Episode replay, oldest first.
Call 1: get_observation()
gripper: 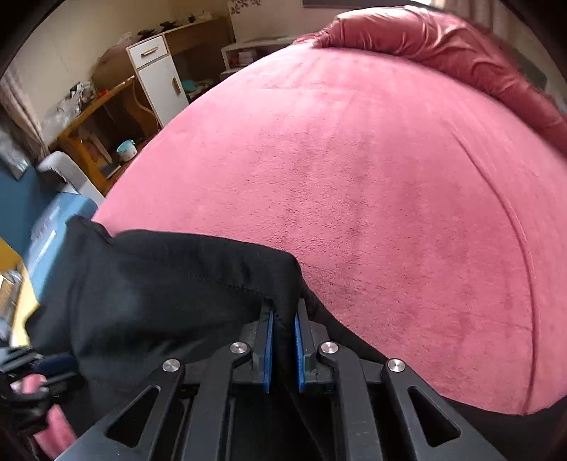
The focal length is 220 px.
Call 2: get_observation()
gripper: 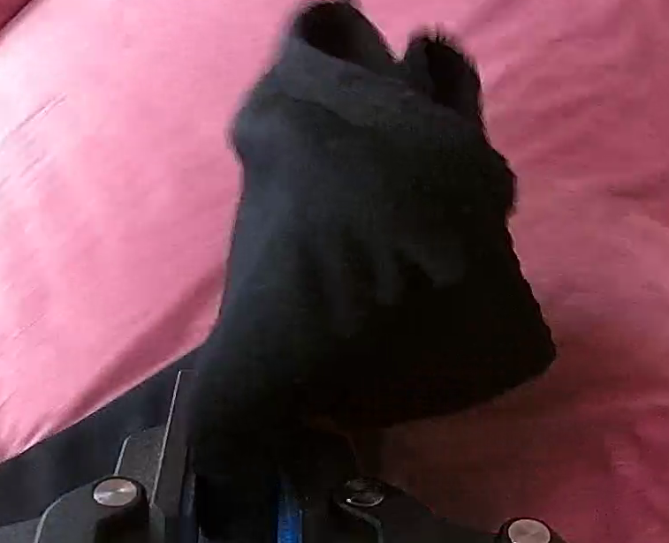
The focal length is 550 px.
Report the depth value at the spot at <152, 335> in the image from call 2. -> 289 millimeters
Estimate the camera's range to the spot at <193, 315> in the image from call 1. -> 116 millimeters
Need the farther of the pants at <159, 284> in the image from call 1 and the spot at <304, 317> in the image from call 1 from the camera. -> the pants at <159, 284> in the image from call 1
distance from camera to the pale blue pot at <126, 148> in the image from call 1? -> 802 millimeters
